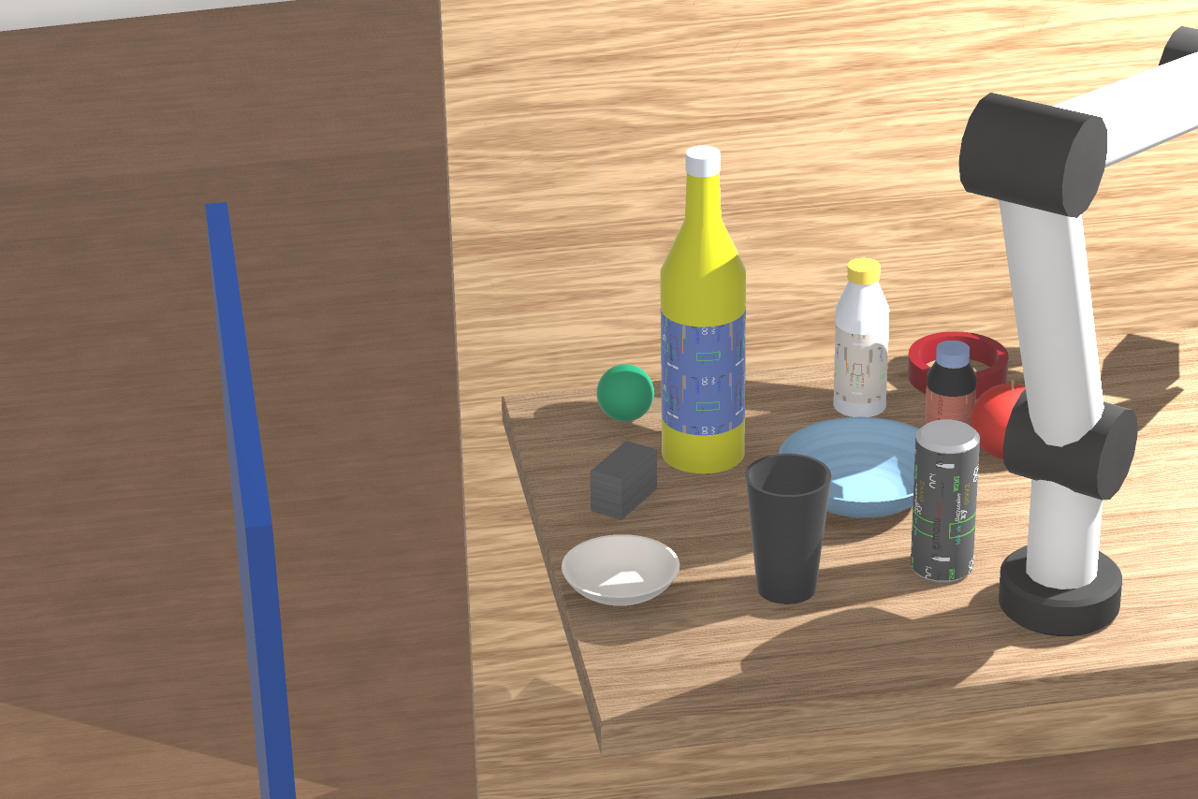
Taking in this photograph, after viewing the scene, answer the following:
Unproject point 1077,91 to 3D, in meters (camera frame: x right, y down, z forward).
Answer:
(0.503, -0.324, 2.984)

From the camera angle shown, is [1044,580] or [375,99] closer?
[1044,580]

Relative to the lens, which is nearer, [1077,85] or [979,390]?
[979,390]

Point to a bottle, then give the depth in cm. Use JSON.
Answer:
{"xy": [703, 331], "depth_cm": 250.9}

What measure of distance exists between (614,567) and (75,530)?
1639 millimetres

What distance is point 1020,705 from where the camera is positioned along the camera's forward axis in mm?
2298

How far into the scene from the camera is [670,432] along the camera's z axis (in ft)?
8.450

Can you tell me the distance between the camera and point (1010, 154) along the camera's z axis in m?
2.054

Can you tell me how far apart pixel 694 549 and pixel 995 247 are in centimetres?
74.4

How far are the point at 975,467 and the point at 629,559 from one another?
1.007 ft

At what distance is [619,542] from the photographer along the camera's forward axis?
244.1cm

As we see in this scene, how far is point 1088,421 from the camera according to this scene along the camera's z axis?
224.9 cm

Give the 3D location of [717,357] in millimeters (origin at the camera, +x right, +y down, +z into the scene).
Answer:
(105, -37, 2523)

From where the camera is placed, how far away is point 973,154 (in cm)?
207.0

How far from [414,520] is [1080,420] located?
5.853 feet

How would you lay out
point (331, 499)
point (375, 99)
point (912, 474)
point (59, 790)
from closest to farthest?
point (912, 474) < point (59, 790) < point (331, 499) < point (375, 99)

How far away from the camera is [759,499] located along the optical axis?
233.8cm

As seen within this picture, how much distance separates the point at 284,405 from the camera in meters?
4.199
